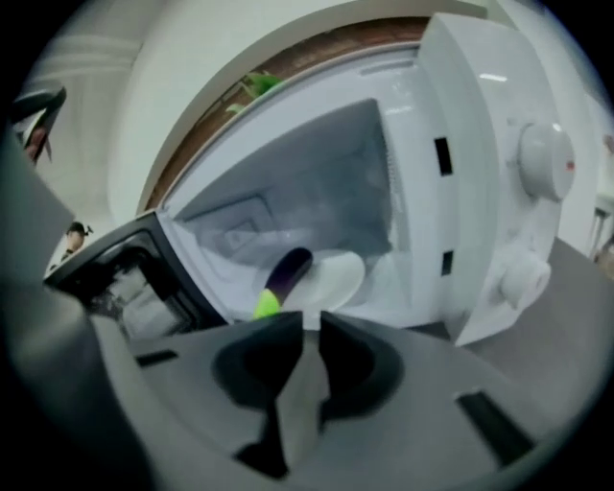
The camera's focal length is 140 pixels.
Which sits in front relative to the camera, pixel (333, 167) or pixel (350, 111)? Of pixel (333, 167) and pixel (350, 111), nearest the camera position is pixel (350, 111).
depth from camera for pixel (272, 202)
I need it in centimeters. From the viewpoint of this photo, pixel (272, 202) is 41.4 cm away.
Need depth of pixel (403, 320) from the camera. I need it in centimeters. Along the camera's viewing axis, pixel (403, 320) is 12.5 cm out.
Please compute the straight-line distance between pixel (299, 368) and pixel (333, 167). I need it in centimeters. The segment joining pixel (299, 368) and pixel (333, 167) has a length of 38.4 cm.
